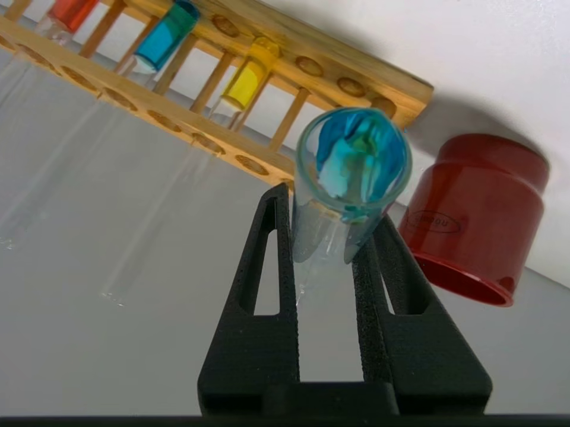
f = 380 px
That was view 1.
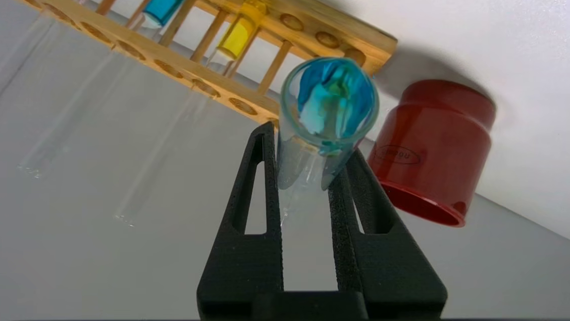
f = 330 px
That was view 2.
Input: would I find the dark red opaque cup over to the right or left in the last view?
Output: right
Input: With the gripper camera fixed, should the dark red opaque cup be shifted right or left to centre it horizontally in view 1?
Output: left
